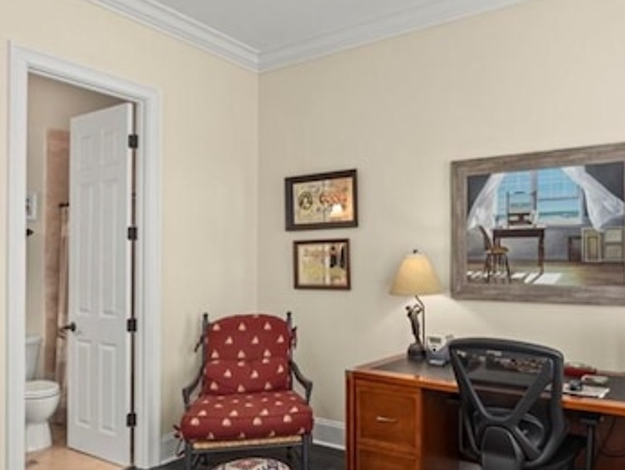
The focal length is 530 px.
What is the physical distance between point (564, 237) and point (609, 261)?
0.26 m

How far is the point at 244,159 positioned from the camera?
428cm

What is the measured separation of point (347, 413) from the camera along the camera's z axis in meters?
2.82

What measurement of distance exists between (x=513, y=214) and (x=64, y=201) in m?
3.61

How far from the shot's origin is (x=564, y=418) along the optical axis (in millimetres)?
2074

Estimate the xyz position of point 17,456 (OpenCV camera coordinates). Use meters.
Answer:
(-1.51, 1.16, 2.90)

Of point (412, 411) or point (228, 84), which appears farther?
point (228, 84)

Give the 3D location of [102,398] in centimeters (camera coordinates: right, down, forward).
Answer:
(-140, 112, 373)

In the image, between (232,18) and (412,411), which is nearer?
(412,411)

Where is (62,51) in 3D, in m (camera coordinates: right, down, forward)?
(-1.38, -1.02, 3.23)

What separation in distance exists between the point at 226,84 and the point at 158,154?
88 cm

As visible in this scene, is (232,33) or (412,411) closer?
(412,411)

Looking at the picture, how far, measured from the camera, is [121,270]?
362cm

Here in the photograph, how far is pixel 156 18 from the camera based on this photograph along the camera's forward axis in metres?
3.66

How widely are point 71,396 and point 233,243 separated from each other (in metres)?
1.58

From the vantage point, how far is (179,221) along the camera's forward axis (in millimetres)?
3791

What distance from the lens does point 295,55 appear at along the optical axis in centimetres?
410

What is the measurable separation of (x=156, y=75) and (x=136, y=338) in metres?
1.74

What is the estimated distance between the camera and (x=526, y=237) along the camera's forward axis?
9.54 feet

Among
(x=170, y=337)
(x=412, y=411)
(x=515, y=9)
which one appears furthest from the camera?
(x=170, y=337)

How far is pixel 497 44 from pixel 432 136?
25.8 inches

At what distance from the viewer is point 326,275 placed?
384 centimetres

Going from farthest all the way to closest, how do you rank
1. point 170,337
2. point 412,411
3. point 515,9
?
point 170,337 > point 515,9 > point 412,411
